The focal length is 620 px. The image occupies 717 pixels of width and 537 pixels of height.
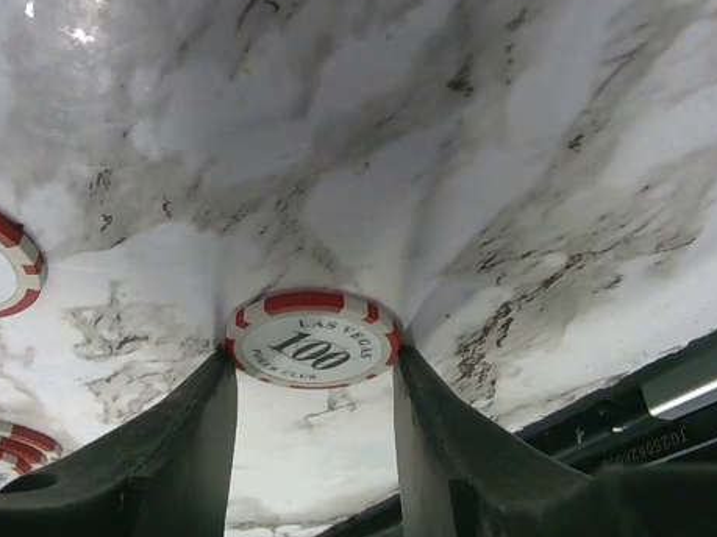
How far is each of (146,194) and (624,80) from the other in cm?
7.5

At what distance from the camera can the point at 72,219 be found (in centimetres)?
10.6

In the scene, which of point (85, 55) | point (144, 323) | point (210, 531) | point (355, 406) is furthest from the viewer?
point (355, 406)

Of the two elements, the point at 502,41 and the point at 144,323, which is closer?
the point at 502,41

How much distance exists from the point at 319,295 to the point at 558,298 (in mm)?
50

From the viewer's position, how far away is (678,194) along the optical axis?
105mm

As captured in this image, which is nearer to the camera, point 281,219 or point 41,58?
point 41,58

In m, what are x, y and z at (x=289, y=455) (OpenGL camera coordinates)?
(-0.023, -0.063, -0.204)

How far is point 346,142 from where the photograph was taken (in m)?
0.094

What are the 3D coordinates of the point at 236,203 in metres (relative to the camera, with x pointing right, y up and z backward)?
(-0.021, 0.011, -0.104)

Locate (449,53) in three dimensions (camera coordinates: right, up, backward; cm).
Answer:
(1.2, 2.8, -8.2)

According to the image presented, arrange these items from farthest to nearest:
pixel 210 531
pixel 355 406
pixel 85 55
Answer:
pixel 355 406
pixel 210 531
pixel 85 55

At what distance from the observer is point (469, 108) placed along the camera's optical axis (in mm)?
89

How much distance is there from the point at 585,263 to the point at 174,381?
0.340 ft

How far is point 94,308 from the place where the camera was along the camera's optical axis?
0.129m

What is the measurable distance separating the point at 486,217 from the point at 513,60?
32 mm

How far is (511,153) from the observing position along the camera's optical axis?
0.096m

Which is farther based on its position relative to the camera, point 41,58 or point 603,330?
point 603,330

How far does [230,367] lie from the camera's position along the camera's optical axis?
0.123 m

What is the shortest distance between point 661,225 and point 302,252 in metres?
0.065

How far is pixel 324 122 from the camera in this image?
0.296 ft

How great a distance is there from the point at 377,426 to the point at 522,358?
0.179ft

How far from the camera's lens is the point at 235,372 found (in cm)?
12.4
